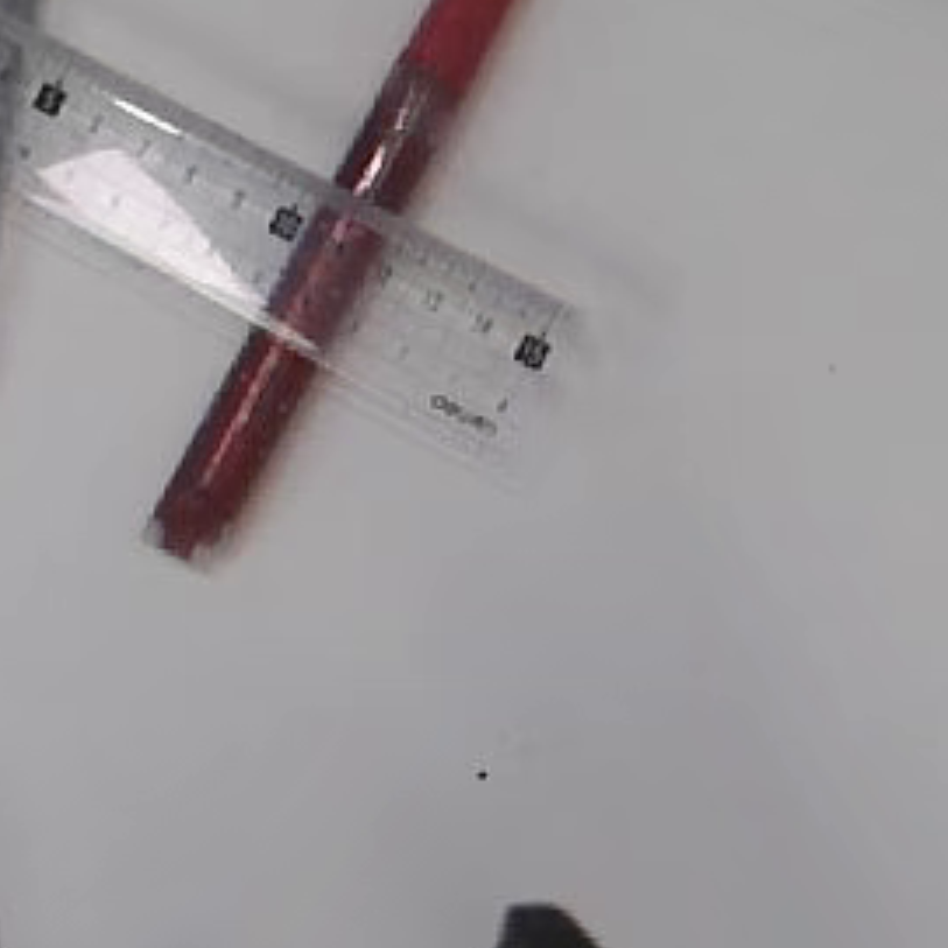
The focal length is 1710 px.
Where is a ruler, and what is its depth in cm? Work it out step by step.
Pixel: (446, 351)
Opposite edges: (138, 265), (210, 125)
Apparent span = sqrt((210 - 138)^2 + (265 - 125)^2) = 157 px
Physical span ≈ 2.8 cm
Depth = focal length * physical span / apparent span = 1710 * 2.8 / 157 = 30.5 cm
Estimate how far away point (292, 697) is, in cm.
32.0
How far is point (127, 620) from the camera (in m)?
0.325
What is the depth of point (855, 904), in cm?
30.3
